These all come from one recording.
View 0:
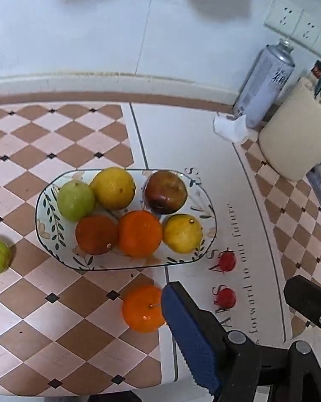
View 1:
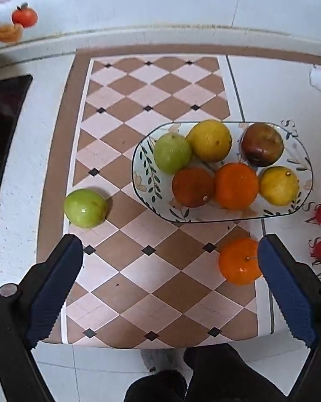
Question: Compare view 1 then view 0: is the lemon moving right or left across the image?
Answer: left

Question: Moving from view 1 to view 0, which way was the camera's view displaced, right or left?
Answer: right

